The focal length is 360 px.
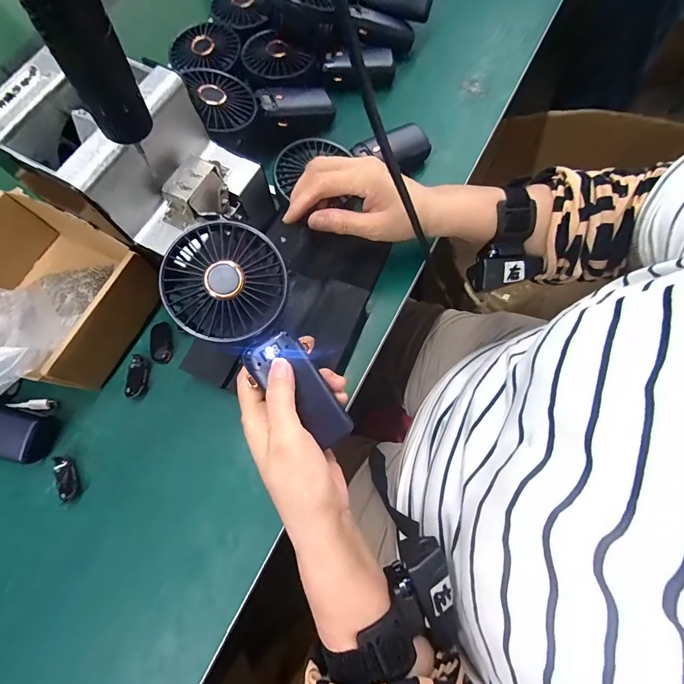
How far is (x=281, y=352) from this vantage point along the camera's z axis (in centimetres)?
26.4

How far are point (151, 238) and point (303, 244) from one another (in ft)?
0.48

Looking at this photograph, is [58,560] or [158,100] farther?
[58,560]

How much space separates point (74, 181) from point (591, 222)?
42.0 centimetres

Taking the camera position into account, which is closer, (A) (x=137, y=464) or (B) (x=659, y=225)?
(B) (x=659, y=225)

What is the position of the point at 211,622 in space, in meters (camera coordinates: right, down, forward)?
(-0.108, 0.232, 0.299)

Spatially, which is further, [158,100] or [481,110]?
[481,110]

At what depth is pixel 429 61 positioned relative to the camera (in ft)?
1.55

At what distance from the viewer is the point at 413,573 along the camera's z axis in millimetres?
252

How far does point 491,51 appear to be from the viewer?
482mm

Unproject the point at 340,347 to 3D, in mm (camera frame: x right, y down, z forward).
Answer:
(-1, 5, 335)

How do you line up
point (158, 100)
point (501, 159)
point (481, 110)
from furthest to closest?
point (501, 159)
point (481, 110)
point (158, 100)

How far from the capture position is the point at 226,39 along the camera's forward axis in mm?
449

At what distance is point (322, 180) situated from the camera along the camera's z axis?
0.30 metres

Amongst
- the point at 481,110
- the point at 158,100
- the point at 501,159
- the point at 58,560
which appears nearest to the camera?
the point at 158,100

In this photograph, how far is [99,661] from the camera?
11.62 inches

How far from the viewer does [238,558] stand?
31.2 cm

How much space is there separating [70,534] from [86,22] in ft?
1.25

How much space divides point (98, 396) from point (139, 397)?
46 millimetres

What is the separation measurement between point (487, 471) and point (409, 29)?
0.53m

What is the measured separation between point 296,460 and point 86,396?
26.6 centimetres

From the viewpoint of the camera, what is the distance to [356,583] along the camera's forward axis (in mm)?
233

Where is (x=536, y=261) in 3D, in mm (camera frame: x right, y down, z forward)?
(199, -82, 370)
